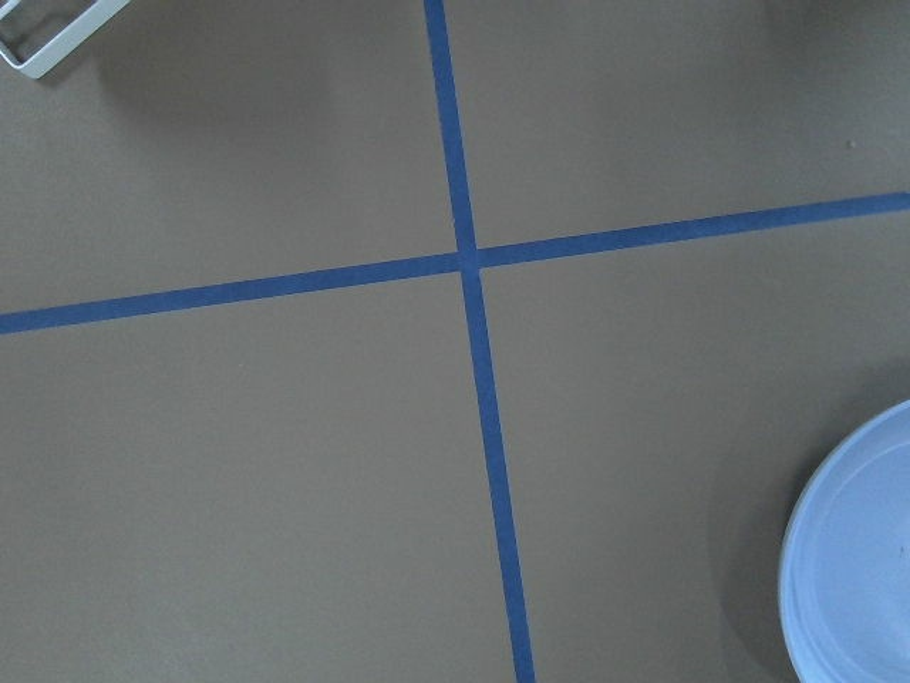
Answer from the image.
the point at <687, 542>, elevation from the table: 0.0 inches
